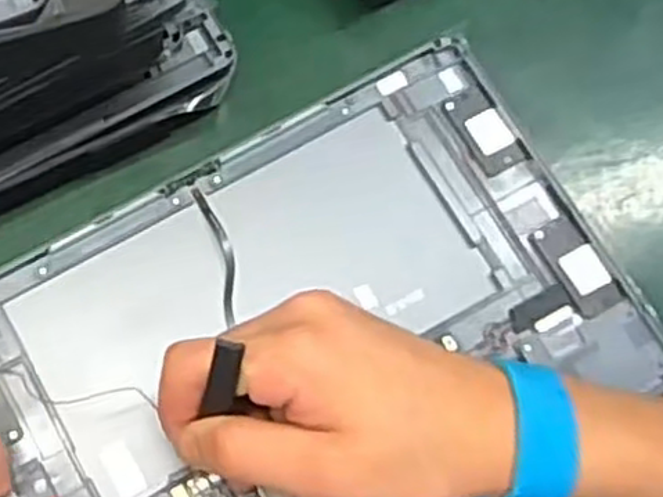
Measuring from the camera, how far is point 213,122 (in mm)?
405

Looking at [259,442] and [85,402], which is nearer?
[259,442]

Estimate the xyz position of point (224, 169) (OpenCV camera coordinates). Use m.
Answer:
(-0.045, -0.032, 0.369)

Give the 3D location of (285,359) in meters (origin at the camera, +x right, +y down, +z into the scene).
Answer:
(-0.015, 0.035, 0.285)

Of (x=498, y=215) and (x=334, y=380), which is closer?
(x=334, y=380)

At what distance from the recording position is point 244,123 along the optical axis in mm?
406

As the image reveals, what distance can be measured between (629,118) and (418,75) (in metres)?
0.100

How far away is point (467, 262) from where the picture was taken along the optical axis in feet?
1.239

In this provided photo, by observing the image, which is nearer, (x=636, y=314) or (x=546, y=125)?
(x=636, y=314)

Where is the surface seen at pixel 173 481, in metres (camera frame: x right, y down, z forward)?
(-0.060, 0.089, 0.335)

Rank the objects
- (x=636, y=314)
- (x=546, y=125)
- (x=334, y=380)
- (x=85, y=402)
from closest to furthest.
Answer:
(x=334, y=380)
(x=85, y=402)
(x=636, y=314)
(x=546, y=125)

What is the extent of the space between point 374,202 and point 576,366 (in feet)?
0.329

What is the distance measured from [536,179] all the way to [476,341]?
73mm

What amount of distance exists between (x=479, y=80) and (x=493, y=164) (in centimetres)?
3.7

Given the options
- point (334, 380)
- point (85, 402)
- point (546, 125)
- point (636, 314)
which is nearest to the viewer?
point (334, 380)

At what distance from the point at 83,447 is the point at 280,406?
9.4 centimetres

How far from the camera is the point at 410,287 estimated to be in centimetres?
37.3

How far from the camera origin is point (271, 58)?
16.49 inches

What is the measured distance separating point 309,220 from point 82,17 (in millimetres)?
135

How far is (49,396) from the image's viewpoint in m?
0.337

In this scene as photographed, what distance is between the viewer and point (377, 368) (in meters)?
0.292

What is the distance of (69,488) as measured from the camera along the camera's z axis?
32.9cm

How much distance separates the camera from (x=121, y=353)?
347mm
